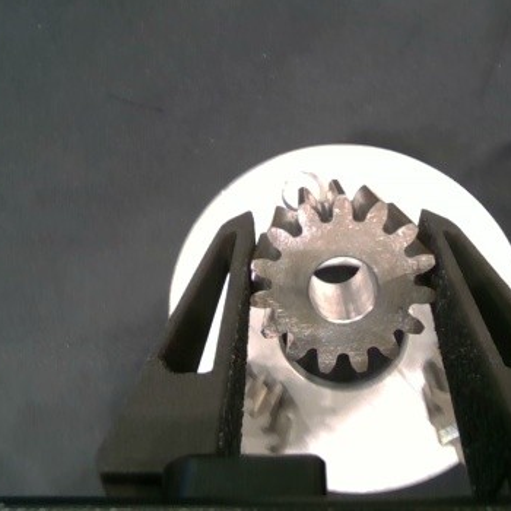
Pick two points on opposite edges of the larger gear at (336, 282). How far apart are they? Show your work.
Actual size ~ 3.9 cm
Edge pixels: (285, 338), (402, 213)
Size in the image = sqrt((402 - 285)**2 + (338 - 213)**2) = 171 px
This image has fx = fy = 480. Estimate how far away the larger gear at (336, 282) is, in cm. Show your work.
Distance from the camera = focal length * actual size / size in the image = 480 * 3.9 / 171 = 10.9 cm
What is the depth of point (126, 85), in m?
0.19
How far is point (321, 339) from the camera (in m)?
0.11
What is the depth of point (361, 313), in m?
0.11
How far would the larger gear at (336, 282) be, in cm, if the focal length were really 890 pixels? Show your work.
Distance from the camera = focal length * actual size / size in the image = 890 * 3.9 / 171 = 20.3 cm
